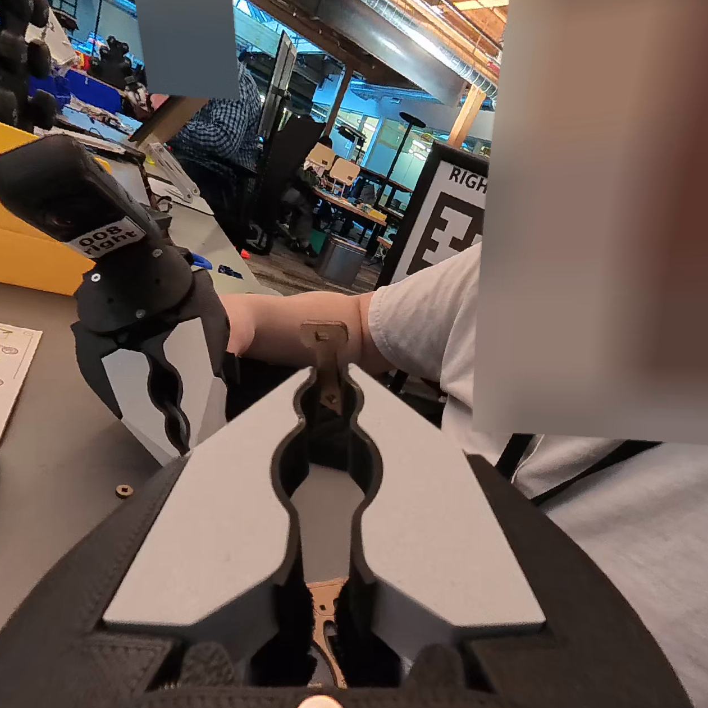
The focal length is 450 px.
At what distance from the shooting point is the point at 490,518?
0.078 meters

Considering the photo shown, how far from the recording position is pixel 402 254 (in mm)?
891

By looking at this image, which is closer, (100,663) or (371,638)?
(100,663)

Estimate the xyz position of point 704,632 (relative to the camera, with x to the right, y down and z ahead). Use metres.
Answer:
(0.195, 0.157, 0.243)

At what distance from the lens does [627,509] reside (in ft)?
0.946

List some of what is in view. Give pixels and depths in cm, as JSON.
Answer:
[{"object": "table", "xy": [51, 460], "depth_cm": 24.6}]

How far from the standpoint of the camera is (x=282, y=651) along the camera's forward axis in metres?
0.197

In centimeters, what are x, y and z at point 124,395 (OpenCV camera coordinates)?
(-12.8, 2.5, 24.6)

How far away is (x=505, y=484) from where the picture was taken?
0.087 m

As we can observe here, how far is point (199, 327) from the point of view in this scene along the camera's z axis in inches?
10.34

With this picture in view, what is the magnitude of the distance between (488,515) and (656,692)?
3.2 cm

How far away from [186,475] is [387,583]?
0.149 feet

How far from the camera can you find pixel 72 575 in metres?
0.065

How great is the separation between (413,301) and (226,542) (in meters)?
0.427

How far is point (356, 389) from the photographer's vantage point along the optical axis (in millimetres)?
118

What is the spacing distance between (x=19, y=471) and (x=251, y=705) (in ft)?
0.823
